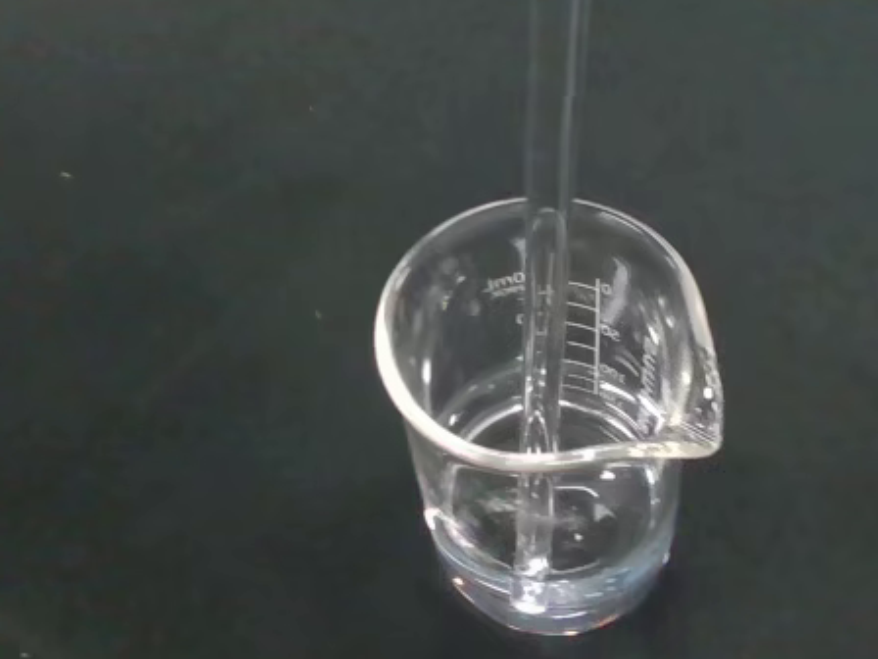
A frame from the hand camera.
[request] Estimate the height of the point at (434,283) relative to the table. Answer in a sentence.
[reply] Relative to the table, the height of the point at (434,283) is 89mm.
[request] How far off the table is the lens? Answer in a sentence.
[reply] The lens's height over the table is 296mm.
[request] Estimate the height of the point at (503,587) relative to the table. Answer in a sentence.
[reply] The point at (503,587) is 29mm above the table.
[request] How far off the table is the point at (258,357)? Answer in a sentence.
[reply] Relative to the table, the height of the point at (258,357) is 0mm.
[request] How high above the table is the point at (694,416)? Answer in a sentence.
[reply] Measured up from the table, the point at (694,416) is at 90mm.
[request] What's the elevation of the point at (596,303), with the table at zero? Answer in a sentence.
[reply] Measured up from the table, the point at (596,303) is at 70mm.
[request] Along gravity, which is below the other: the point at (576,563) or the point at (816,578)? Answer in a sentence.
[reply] Of the point at (576,563) and the point at (816,578), the point at (816,578) is lower.
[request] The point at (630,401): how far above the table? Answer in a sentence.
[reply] Measured up from the table, the point at (630,401) is at 37mm.
